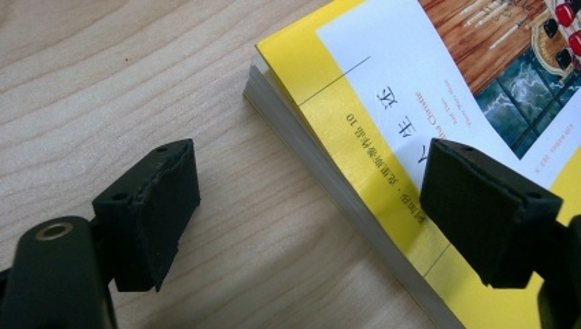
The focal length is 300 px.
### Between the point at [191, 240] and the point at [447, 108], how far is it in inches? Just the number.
4.1

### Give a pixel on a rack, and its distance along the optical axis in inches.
no rack visible

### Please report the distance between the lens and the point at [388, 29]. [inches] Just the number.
4.1

